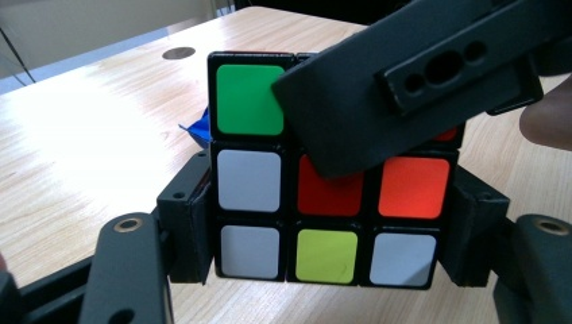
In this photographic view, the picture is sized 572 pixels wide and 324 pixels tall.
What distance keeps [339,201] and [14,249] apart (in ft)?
0.77

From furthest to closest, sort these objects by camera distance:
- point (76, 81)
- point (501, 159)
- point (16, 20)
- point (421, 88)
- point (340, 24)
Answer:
point (16, 20) → point (340, 24) → point (76, 81) → point (501, 159) → point (421, 88)

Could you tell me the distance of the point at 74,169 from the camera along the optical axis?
9.91 inches

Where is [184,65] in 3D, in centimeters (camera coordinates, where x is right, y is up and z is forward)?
(-14.1, 13.4, 40.6)

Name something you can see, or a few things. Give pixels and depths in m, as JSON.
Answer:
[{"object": "cube", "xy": [324, 203], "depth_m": 0.074}]

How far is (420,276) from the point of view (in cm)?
7.7

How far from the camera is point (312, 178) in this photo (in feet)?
0.24

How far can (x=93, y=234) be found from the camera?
20.1cm

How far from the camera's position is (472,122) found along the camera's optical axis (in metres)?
0.28

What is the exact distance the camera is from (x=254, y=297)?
16.4 centimetres

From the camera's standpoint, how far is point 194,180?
81mm

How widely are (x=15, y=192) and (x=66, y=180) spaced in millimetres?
37

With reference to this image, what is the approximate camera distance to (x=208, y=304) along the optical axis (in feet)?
0.53

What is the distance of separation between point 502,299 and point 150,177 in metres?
0.24

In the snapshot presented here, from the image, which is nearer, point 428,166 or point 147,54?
point 428,166

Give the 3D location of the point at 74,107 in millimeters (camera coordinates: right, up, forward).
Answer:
(-241, 63, 333)

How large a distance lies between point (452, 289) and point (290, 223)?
0.447ft

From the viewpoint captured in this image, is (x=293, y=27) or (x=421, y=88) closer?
(x=421, y=88)
